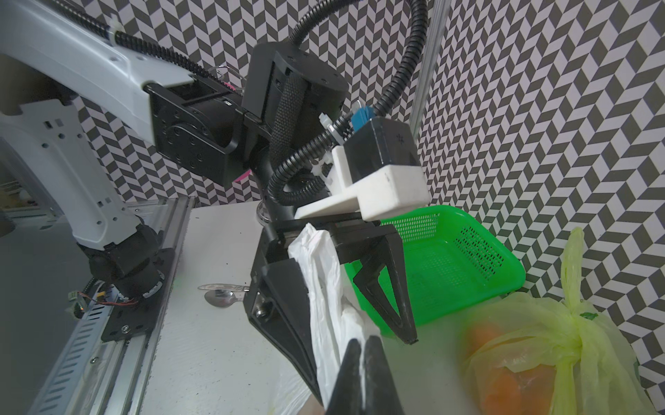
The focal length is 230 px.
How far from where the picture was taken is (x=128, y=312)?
42.8cm

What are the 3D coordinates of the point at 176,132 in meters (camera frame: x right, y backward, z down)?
(-0.144, -0.192, -0.065)

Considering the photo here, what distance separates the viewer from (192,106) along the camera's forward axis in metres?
0.19

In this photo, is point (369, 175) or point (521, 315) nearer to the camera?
point (369, 175)

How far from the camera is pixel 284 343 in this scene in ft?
0.47

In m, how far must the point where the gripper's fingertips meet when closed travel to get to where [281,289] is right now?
0.05

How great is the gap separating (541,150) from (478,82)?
0.739 feet

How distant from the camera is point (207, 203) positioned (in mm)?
731

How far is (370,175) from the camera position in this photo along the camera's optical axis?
11.6cm

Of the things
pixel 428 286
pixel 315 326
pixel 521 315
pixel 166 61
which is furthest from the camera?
pixel 428 286

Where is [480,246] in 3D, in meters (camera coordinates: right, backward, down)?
(0.324, -0.576, 0.067)

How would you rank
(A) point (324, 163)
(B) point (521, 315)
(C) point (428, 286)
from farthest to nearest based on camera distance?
1. (C) point (428, 286)
2. (B) point (521, 315)
3. (A) point (324, 163)

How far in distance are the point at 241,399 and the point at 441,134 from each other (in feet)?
2.46

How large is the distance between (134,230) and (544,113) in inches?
30.26

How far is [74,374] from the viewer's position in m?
0.36

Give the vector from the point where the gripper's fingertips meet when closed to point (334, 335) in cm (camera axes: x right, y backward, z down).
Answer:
(-0.7, -0.6, -0.2)

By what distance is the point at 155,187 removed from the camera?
2.168 feet

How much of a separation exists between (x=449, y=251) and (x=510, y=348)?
1.124 ft

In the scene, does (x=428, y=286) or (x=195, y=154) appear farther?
(x=428, y=286)

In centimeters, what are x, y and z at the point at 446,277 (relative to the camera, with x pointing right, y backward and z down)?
(24.5, -58.7, 14.1)

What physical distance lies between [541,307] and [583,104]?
326mm

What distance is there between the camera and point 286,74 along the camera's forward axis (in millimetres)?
159

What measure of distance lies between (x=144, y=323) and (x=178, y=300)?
5.9 centimetres

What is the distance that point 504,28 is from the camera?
1.631 ft

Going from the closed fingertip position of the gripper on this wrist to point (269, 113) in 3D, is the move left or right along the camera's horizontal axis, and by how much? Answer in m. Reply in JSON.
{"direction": "left", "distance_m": 0.062}

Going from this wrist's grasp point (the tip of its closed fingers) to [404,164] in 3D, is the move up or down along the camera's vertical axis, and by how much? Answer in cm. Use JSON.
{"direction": "up", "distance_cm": 7.6}

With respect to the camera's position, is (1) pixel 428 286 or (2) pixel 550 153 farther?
(1) pixel 428 286
